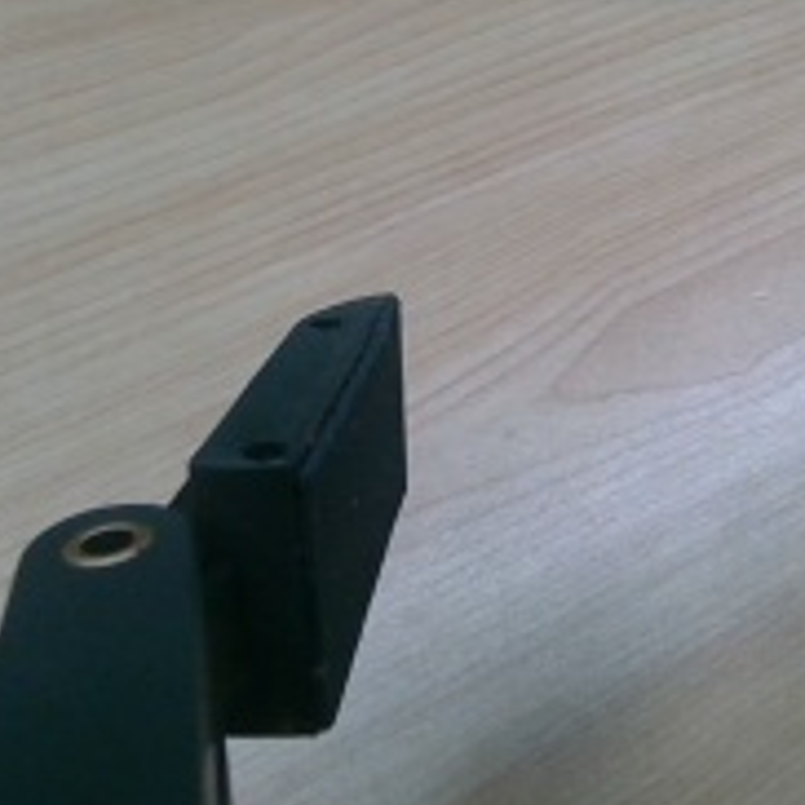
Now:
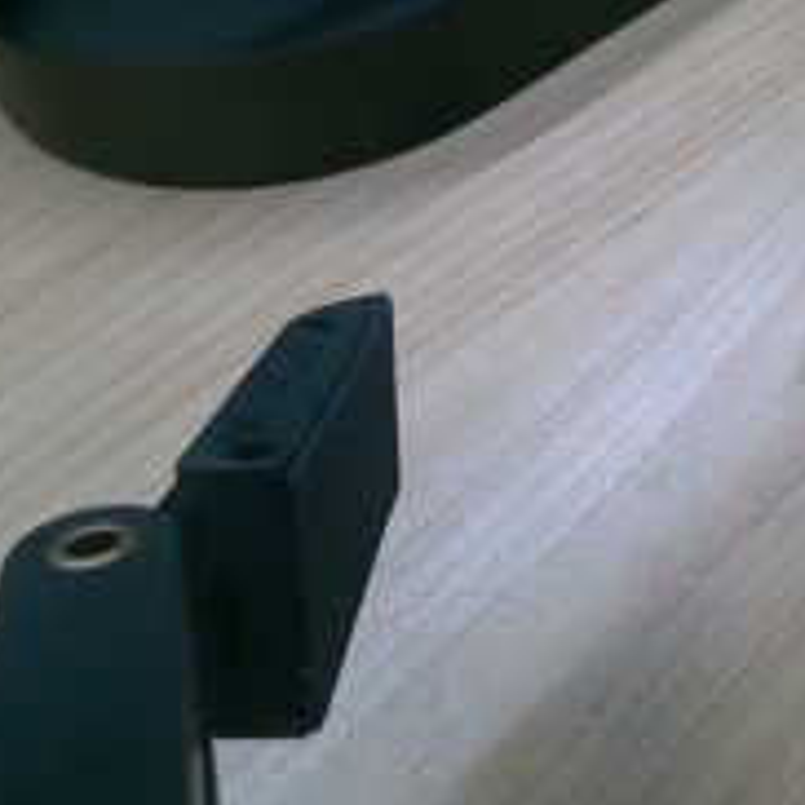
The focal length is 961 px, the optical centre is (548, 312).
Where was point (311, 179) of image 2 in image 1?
out of view
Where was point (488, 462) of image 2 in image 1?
out of view
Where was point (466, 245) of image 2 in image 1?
[804, 18]
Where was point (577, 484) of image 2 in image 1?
out of view
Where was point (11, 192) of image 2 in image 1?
out of view
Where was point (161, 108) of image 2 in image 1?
out of view
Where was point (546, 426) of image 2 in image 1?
out of view
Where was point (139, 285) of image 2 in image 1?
out of view
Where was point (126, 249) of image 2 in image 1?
out of view
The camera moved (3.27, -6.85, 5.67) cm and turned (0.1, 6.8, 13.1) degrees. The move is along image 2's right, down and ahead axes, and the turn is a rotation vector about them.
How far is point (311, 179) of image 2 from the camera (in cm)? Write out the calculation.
Same point in image 1: out of view, so can't triangulate
Estimated depth ≈ 19.9 cm
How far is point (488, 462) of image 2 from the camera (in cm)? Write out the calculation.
Same point in image 1: out of view, so can't triangulate
Estimated depth ≈ 15.3 cm
